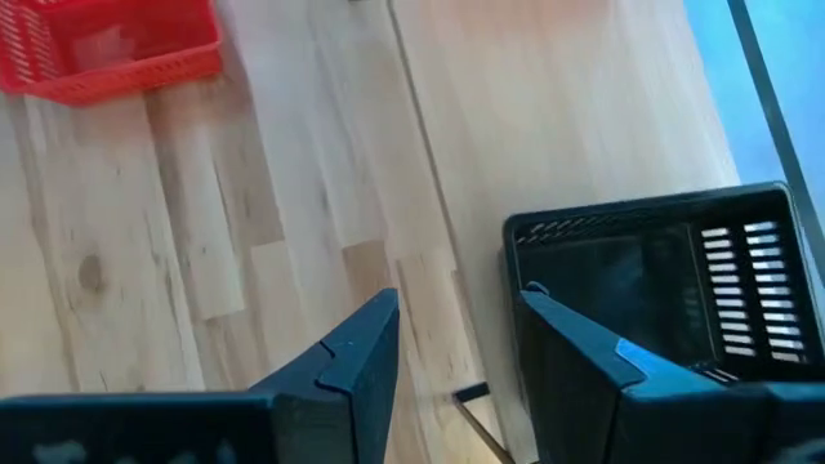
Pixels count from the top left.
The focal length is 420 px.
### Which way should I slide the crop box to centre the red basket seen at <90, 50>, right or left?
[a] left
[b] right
[a]

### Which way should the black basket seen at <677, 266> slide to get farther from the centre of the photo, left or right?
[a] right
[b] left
[a]

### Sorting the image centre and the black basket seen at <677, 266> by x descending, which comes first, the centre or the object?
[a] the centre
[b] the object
[b]

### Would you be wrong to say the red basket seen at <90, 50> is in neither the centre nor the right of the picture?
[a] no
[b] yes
[a]

